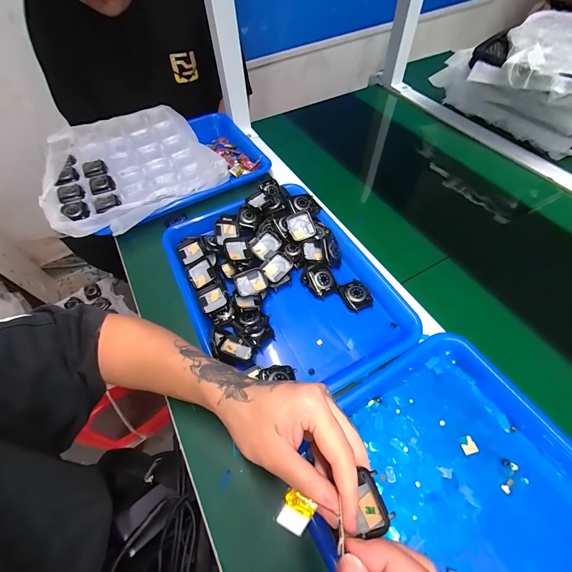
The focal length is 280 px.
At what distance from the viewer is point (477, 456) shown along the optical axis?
0.285 m

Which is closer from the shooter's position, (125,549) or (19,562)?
(19,562)

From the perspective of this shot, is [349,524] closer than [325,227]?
Yes

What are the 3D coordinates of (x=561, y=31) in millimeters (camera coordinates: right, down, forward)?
(508, -468, 521)

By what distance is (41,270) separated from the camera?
4.014 ft

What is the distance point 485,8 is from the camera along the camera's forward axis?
1.372 metres

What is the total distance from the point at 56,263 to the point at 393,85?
4.718ft

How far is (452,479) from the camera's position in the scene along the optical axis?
27.6 centimetres

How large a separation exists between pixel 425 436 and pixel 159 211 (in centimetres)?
48.0

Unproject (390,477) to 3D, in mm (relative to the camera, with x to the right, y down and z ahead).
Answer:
(103, 189, 279)

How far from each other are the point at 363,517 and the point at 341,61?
1.552m

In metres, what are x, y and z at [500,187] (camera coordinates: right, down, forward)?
(0.481, -0.221, 0.634)

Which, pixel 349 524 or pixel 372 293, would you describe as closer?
pixel 349 524

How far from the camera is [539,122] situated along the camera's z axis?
1.710ft

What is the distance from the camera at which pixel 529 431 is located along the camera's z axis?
0.960ft

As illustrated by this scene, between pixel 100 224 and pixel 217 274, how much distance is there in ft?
0.692

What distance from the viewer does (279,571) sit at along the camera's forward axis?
27.4 centimetres

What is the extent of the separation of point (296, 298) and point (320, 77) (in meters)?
1.303

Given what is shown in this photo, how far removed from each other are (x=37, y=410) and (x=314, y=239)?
364 mm

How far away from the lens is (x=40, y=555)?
0.227m

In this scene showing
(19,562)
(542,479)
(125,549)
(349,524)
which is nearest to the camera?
(349,524)

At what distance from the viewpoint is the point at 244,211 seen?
0.447m

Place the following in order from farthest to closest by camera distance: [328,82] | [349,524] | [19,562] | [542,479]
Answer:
[328,82] > [542,479] > [19,562] > [349,524]
